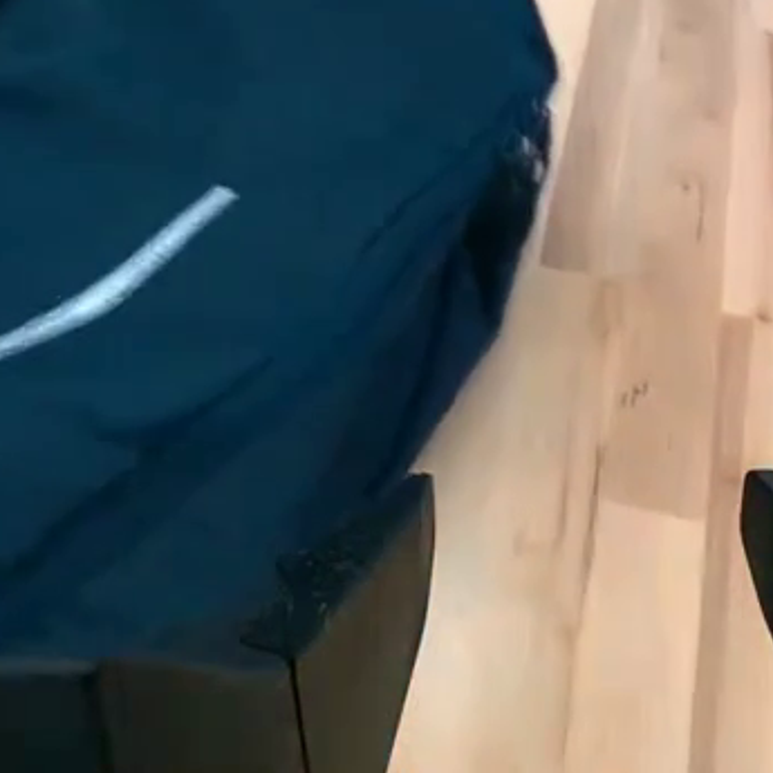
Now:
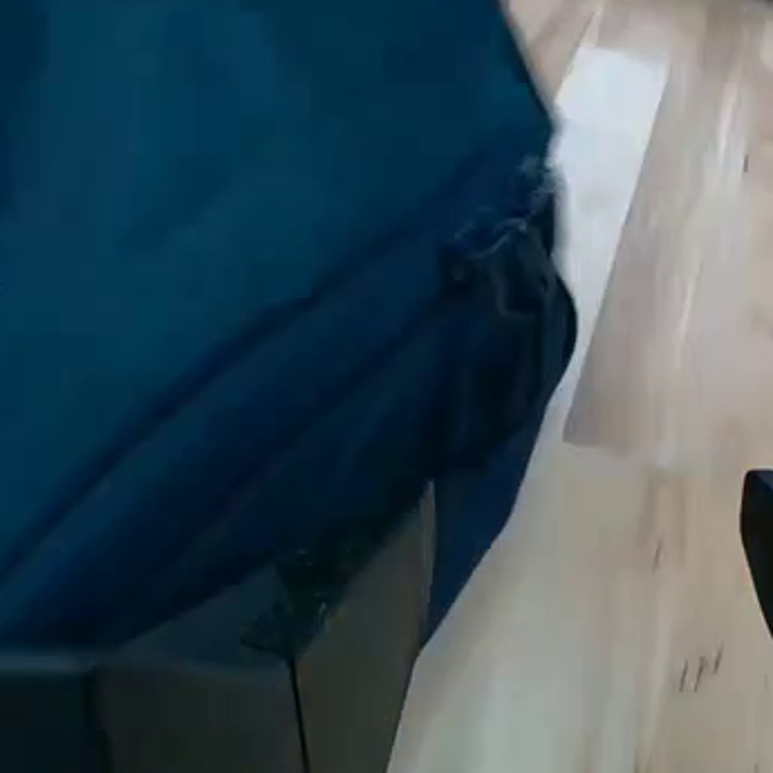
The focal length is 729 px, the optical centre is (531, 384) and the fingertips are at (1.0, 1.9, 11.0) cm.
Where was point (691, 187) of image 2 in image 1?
[620, 75]
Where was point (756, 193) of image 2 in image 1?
[669, 78]
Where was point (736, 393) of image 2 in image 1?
[655, 224]
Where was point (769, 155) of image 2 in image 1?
[679, 47]
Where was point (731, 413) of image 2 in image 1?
[652, 239]
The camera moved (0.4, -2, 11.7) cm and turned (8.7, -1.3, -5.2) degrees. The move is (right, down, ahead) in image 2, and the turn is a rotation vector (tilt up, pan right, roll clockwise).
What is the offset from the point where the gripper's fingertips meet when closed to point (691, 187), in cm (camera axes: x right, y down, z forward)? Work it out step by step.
Match in image 1: (620, 75)
Lens distortion: small
Corrected for the turn = (620, 75) rotated by (-8.7, 1.3, 5.2) degrees = (654, 207)
Parallax in x = 654 − 691 = -37 px
Pixels from centre = 654 − 531 = 123 px
Depth = (focal length × move right − pixels from centre × move ahead) ÷ parallax = (729 × 0.4 − 123 × 11.7) ÷ (-37) = (291.6 − 1439.1) ÷ (-37) = -1147.5 ÷ (-37) = 31.0 cm
Right of the camera = (x − centre x) × depth ÷ focal length = (691 − 531) × 31.0 ÷ 729 = 6.8 cm
Down from the camera = (y − centre y) × depth ÷ focal length = (187 − 384) × 31.0 ÷ 729 = -8.4 cm
From the fingertips = (right, down, depth) − fingertips = (6.8, -8.4, 31.0) − (1.0, 1.9, 11.0) = (5.8, -10.3, 20.0) cm
Would closing now pinch that exact spot? no
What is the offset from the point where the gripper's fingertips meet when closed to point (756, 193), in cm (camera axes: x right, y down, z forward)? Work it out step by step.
Match in image 1: (669, 78)
Lens distortion: small
Corrected for the turn = (669, 78) rotated by (-8.7, 1.3, 5.2) degrees = (700, 214)
Parallax in x = 700 − 756 = -56 px
Pixels from centre = 700 − 531 = 169 px
Depth = (focal length × move right − pixels from centre × move ahead) ÷ parallax = (729 × 0.4 − 169 × 11.7) ÷ (-56) = (291.6 − 1977.3) ÷ (-56) = -1685.7 ÷ (-56) = 30.1 cm
Right of the camera = (x − centre x) × depth ÷ focal length = (756 − 531) × 30.1 ÷ 729 = 9.3 cm
Down from the camera = (y − centre y) × depth ÷ focal length = (193 − 384) × 30.1 ÷ 729 = -7.9 cm
From the fingertips = (right, down, depth) − fingertips = (9.3, -7.9, 30.1) − (1.0, 1.9, 11.0) = (8.3, -9.8, 19.1) cm
Would closing now pinch that exact spot? no
